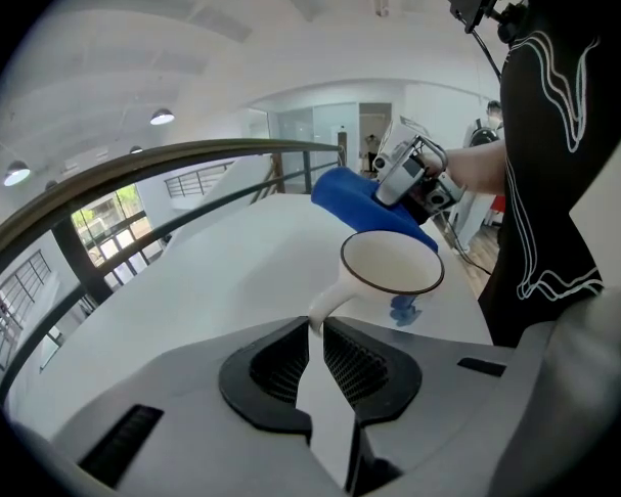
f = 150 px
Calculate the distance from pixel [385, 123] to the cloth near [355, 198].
558.6 centimetres.
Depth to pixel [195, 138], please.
325.4 centimetres.
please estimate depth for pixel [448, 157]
14.7 centimetres.
